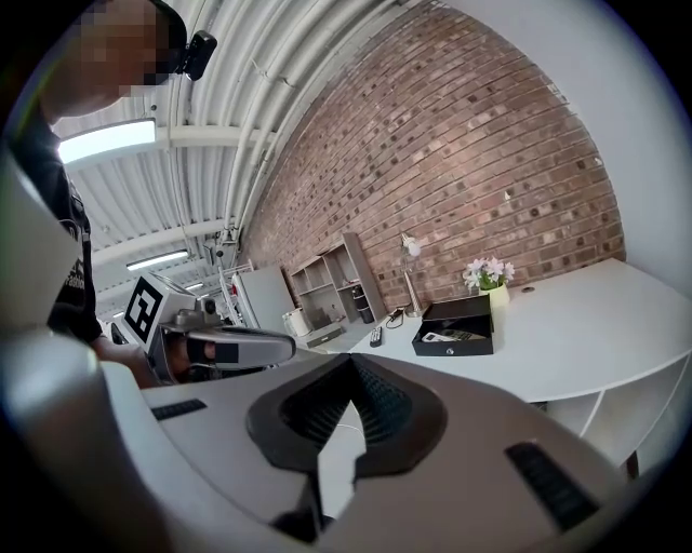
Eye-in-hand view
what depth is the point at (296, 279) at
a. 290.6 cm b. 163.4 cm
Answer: b.
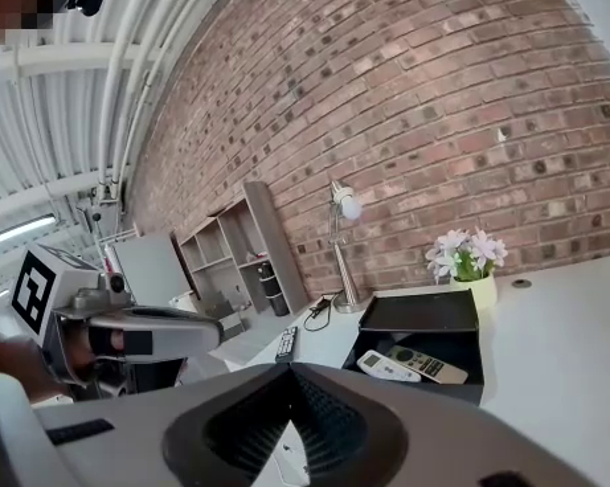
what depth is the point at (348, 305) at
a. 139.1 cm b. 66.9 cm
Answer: b.
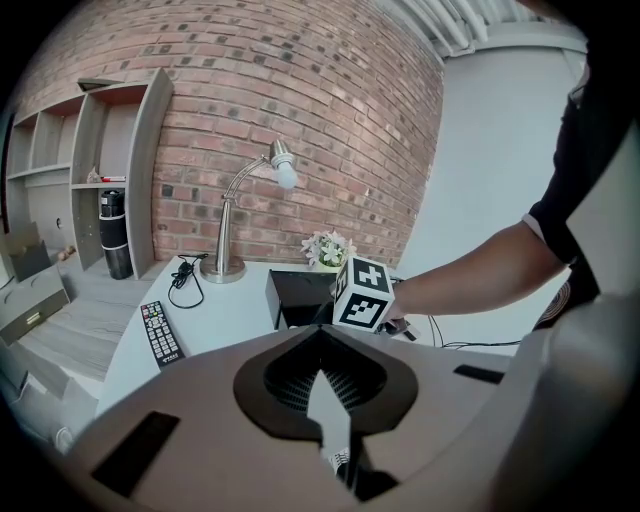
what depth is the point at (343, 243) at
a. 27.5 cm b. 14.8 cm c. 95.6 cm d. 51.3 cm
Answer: d.
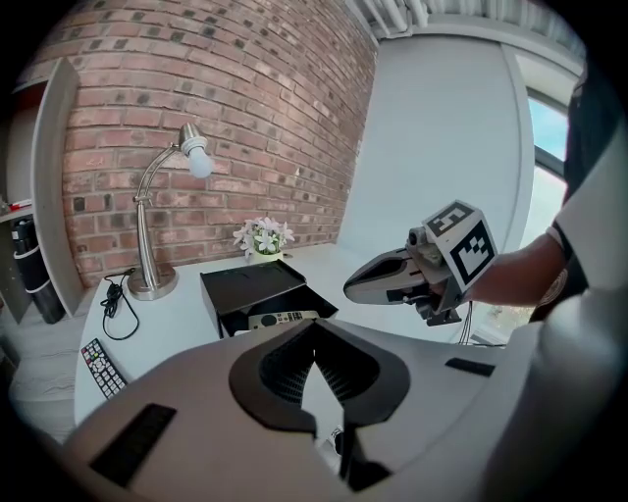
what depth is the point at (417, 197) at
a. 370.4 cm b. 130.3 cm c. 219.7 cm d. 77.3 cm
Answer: d.
